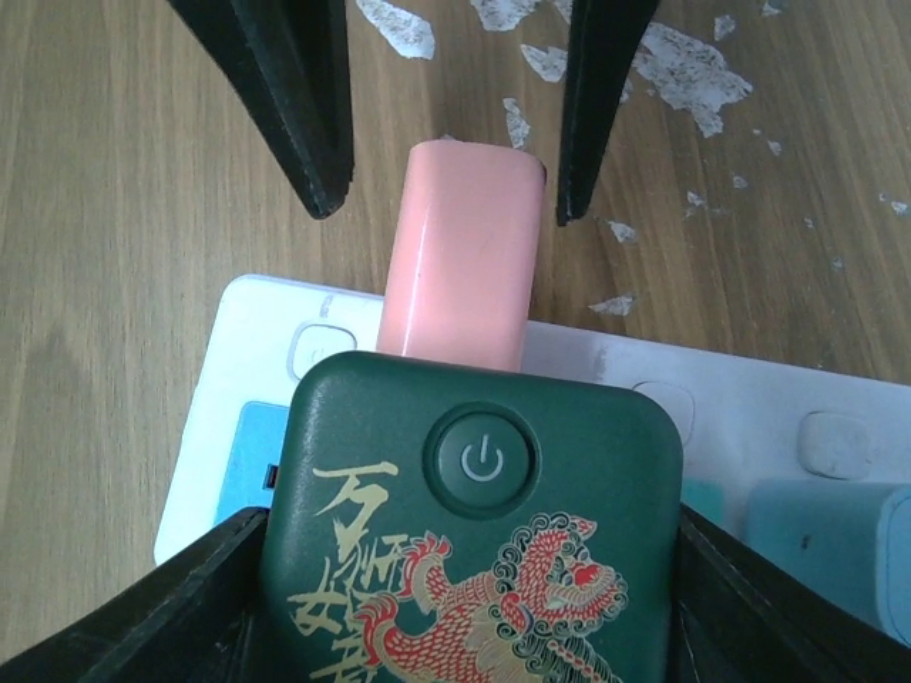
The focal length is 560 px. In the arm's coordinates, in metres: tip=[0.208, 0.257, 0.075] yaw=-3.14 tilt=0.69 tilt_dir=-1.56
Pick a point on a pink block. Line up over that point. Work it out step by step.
Pink block: at (470, 216)
Where the gripper would land: (460, 535)
Gap right in the image ≈ 0.002 m
Gap up in the image ≈ 0.055 m
Image right, in the arm's axes = (cos(yaw), sin(yaw)) = (cos(-3.14), sin(-3.14)) = (-1.000, -0.002)
Image up, in the arm's axes = (-sin(yaw), cos(yaw)) = (0.002, -1.000)
Move = gap right × image right + gap up × image up = 0.002 × (-1.000, -0.002) + 0.055 × (0.002, -1.000) = (-0.002, -0.055) m
Goal = tip + move = (0.208, 0.257) + (-0.002, -0.055) = (0.206, 0.202) m
Distance to move = √((-0.002)² + (-0.055)²) = 0.055 m
Lined up before the move (within 0.02 m)? 0.055 ≥ 0.02, so no
